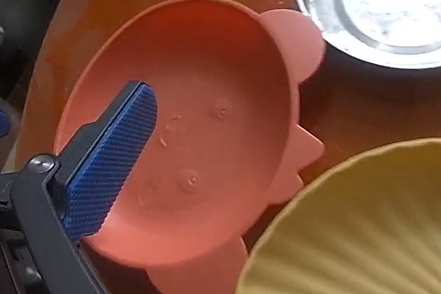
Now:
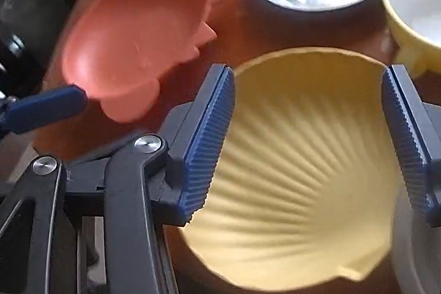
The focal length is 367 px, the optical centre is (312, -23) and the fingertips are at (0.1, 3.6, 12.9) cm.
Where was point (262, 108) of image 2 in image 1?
[355, 225]
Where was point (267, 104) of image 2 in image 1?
[362, 219]
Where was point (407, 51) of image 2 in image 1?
out of view
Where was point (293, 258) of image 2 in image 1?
out of view
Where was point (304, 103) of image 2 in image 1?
[412, 211]
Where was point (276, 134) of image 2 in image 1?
[376, 258]
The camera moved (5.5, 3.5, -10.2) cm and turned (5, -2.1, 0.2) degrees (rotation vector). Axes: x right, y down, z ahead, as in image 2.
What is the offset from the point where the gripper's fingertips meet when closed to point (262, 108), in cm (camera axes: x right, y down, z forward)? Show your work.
In image 1: (355, 225)
Lens distortion: too large to triangulate
Depth ≈ 22.5 cm
Right of the camera ≈ -3.2 cm
Down from the camera ≈ 8.4 cm
Offset = (right, down, depth) − fingertips = (-3.2, 8.4, 22.5) − (0.1, 3.6, 12.9) = (-3.3, 4.8, 9.6) cm
Between the fingers? no
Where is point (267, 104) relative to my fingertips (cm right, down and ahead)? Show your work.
In image 1: (362, 219)
Lens distortion: too large to triangulate
Depth ≈ 22.6 cm
Right of the camera ≈ -2.8 cm
Down from the camera ≈ 8.2 cm
Offset = (right, down, depth) − fingertips = (-2.8, 8.2, 22.6) − (0.1, 3.6, 12.9) = (-2.9, 4.6, 9.7) cm
Between the fingers? no
